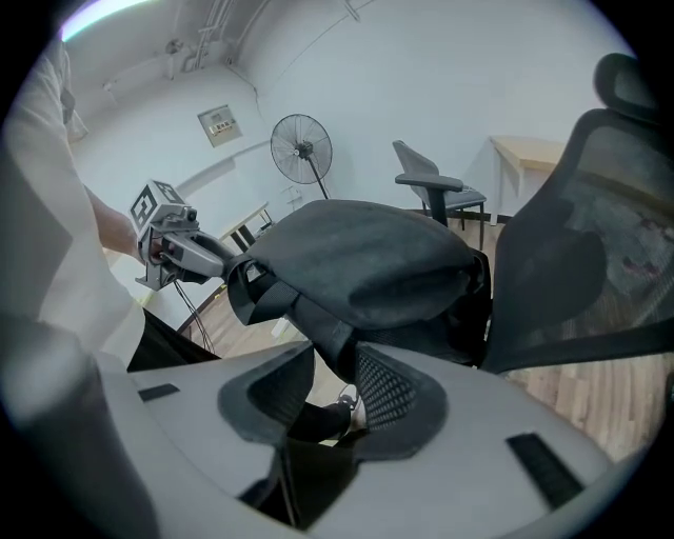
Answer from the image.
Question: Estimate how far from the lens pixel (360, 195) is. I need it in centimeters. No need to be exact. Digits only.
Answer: 187

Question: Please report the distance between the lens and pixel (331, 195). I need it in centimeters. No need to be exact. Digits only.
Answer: 218

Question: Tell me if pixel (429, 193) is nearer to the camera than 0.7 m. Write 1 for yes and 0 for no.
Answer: 1

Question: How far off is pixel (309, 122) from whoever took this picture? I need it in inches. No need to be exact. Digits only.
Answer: 48

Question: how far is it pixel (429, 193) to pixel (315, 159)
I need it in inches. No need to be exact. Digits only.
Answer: 60

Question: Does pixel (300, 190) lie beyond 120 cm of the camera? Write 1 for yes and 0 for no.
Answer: 1

